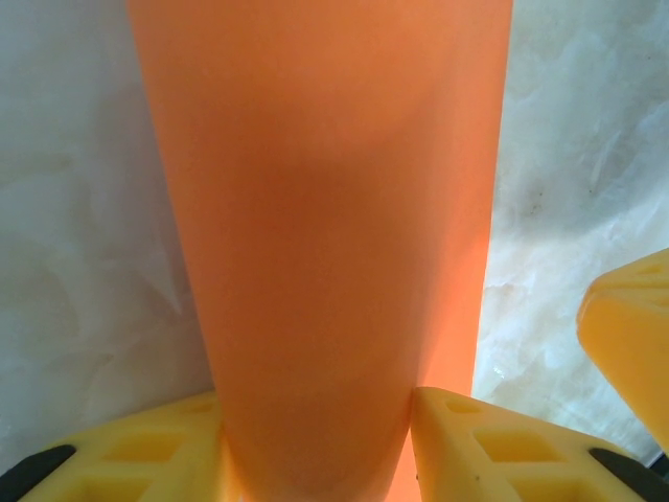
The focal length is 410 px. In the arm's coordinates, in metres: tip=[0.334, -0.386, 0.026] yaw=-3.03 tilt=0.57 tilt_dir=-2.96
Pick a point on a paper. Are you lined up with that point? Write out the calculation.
Paper: at (335, 208)
Going straight down, the gripper lands at: (331, 404)
Error right in the image: about -0.007 m
Error up in the image: about 0.050 m
Image right, in the arm's axes = (cos(yaw), sin(yaw)) = (cos(-3.03), sin(-3.03)) = (-0.994, -0.111)
Image up, in the arm's axes = (-sin(yaw), cos(yaw)) = (0.111, -0.994)
Move = error right * image right + error up * image up = -0.007 * (-0.994, -0.111) + 0.050 * (0.111, -0.994) = (0.013, -0.049) m
Target = tip + move = (0.334, -0.386) + (0.013, -0.049) = (0.347, -0.435) m
Distance to move = sqrt(0.013^2 + (-0.049)^2) = 0.051 m
Lined up (within 0.02 m)? 0.051 >= 0.02, so no
